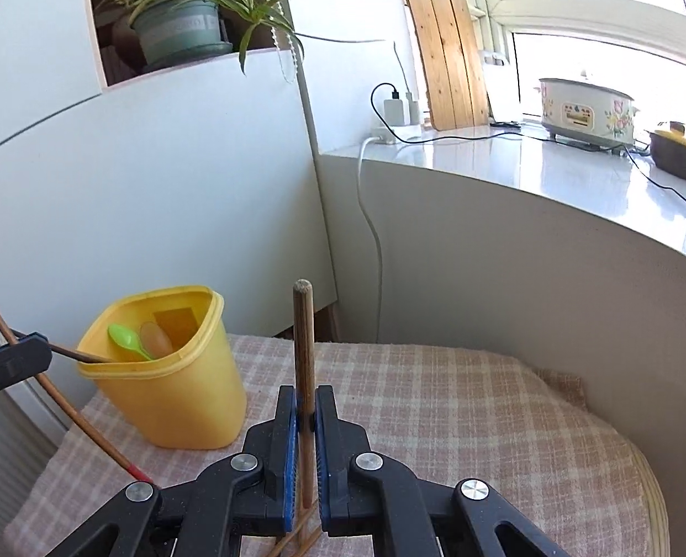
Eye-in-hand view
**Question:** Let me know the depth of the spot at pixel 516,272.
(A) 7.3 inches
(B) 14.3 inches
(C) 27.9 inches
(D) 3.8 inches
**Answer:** B

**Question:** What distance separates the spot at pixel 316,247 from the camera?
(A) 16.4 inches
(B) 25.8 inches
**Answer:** B

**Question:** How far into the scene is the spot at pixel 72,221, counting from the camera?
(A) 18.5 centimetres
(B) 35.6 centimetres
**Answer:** B

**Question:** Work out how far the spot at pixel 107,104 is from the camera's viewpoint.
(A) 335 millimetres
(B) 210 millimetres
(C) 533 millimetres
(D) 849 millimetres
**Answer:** A

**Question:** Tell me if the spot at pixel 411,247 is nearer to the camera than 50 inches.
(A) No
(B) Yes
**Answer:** B

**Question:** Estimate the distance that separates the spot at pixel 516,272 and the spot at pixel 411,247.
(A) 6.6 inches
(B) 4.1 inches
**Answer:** A

